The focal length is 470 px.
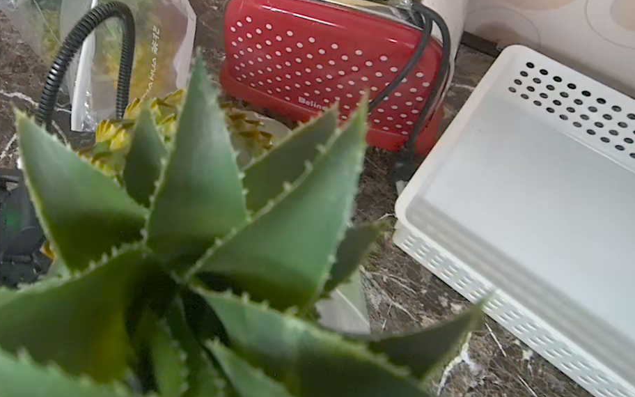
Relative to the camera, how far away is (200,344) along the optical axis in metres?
0.084

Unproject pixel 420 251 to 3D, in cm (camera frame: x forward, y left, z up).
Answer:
(55.1, -9.7, -4.6)

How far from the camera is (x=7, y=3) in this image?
0.439 m

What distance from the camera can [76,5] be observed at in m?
0.450

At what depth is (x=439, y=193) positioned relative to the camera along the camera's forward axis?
0.613 metres

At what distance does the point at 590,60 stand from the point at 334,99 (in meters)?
0.351

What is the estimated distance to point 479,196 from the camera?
24.26 inches

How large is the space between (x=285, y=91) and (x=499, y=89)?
26.8 cm

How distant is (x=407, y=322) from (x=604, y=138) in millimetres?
298

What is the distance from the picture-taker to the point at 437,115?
0.612 m

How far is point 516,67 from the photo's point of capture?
0.615 m

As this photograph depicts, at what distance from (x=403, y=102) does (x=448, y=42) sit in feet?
0.282

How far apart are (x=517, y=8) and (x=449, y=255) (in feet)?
1.147

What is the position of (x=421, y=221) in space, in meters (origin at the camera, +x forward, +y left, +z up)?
(0.600, -0.109, -0.019)

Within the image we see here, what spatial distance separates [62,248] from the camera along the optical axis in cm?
7.7

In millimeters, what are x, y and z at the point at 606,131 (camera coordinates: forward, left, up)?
(623, -307, 78)

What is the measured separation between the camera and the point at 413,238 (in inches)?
21.05
